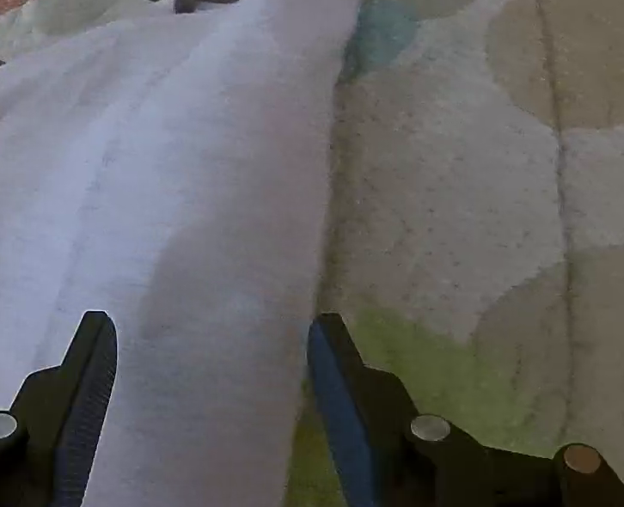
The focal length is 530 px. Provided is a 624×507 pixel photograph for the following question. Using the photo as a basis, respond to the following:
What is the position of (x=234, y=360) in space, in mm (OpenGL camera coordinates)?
(-22, -31, -150)

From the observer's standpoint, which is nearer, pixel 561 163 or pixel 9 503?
pixel 9 503

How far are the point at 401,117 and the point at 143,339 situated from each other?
0.419 feet

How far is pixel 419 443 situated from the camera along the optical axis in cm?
8.1

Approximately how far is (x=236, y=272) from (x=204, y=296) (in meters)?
0.012

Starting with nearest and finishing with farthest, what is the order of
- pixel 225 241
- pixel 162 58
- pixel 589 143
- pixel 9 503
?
pixel 9 503, pixel 225 241, pixel 589 143, pixel 162 58

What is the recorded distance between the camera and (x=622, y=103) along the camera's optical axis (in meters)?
0.184

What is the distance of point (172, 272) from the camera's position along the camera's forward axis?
0.155 m

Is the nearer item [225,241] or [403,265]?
[225,241]

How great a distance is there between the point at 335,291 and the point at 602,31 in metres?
0.164

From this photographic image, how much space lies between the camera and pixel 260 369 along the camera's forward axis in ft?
0.498

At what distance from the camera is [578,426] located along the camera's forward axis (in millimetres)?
152

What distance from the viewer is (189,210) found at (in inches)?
6.34

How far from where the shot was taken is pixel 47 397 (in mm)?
84

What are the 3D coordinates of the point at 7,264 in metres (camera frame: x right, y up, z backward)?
(-0.118, -0.007, -0.182)

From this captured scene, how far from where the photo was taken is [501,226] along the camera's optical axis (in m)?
0.179

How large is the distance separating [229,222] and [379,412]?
88 millimetres

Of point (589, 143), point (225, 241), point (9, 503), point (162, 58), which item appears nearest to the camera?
point (9, 503)

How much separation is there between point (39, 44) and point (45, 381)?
266 mm

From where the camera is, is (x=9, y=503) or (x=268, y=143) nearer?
(x=9, y=503)

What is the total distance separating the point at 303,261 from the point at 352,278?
2.6 cm

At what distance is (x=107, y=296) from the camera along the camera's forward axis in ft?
0.524

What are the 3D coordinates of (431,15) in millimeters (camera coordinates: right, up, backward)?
(57, 104, -217)
